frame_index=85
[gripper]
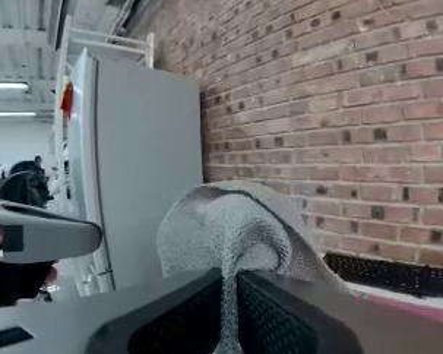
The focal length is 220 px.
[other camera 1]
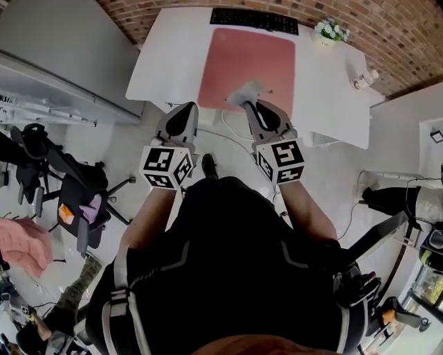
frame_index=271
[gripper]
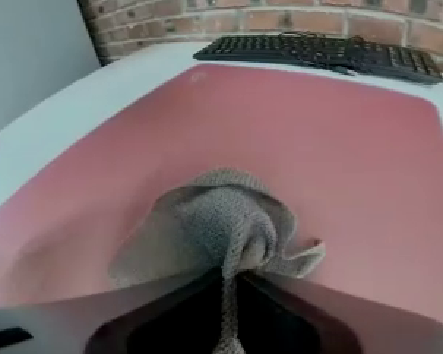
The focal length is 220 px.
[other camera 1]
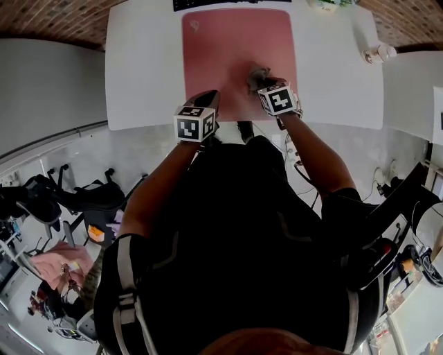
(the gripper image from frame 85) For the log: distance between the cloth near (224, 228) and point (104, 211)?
~78.8cm

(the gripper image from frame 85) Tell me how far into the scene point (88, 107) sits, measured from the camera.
~69.4cm

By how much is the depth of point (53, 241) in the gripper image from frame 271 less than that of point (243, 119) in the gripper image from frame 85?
76.6cm

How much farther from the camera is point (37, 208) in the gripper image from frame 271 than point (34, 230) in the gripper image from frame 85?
6.2cm

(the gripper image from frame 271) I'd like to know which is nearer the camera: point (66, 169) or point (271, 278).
point (271, 278)

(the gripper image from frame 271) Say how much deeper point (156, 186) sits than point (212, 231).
~7.0cm

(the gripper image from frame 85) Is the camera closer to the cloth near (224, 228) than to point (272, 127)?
yes

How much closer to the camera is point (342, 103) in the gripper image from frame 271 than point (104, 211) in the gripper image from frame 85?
53.3cm

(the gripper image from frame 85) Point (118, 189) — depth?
~79.8cm

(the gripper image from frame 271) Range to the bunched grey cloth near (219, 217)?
~11.7cm

